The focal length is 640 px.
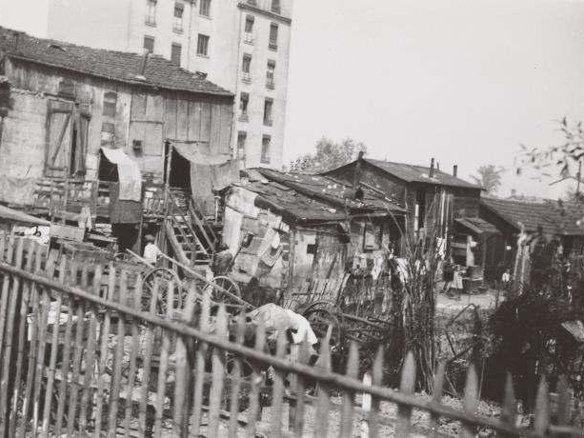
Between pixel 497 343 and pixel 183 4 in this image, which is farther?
pixel 183 4

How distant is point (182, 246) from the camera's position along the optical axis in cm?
2439

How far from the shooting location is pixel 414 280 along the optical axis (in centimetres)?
1030

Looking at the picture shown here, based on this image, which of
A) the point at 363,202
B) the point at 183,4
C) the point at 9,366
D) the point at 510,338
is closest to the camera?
the point at 9,366

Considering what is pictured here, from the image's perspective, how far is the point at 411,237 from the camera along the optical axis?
1043 centimetres

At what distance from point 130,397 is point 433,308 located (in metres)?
7.70

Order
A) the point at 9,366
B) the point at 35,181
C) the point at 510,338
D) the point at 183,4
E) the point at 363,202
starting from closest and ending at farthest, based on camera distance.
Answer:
1. the point at 9,366
2. the point at 510,338
3. the point at 35,181
4. the point at 363,202
5. the point at 183,4

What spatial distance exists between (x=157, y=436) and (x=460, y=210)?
33.7 meters

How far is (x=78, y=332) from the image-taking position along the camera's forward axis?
373 centimetres

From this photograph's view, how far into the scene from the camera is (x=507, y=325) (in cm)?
1145

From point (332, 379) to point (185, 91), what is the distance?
26.0 m

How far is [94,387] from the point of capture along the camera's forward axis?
5.96 metres

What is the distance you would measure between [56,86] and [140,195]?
16.6 ft

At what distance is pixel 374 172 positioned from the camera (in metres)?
34.4

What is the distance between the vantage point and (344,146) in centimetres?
7414

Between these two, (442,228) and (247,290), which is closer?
(247,290)

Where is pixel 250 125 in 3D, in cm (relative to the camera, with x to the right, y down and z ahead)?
(-315, -704, 4812)

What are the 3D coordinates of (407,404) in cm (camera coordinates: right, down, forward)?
(42, 68, 238)

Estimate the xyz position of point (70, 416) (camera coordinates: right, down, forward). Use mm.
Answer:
(-1283, 1143, 3677)

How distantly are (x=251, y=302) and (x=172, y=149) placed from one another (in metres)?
14.5

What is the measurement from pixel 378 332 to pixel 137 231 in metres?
14.5

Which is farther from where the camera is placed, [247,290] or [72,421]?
[247,290]

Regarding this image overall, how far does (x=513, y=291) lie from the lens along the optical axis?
42.0 feet
